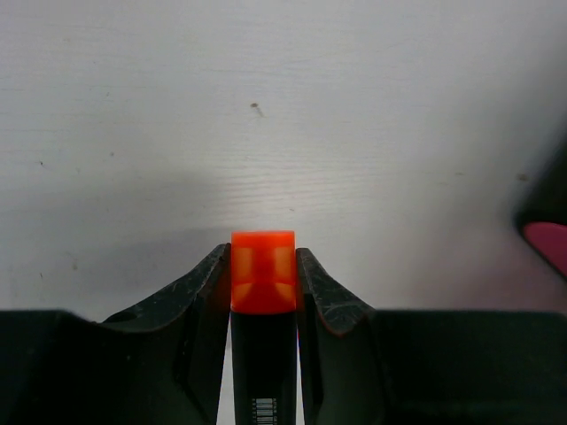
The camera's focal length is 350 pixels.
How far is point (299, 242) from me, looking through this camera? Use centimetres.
22 cm
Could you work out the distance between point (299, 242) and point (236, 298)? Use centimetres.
9 cm
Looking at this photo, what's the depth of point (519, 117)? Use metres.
0.25 m
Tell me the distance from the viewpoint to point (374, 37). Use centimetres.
23 cm
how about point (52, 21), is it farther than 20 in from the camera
No
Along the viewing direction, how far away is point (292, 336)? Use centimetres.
14 cm
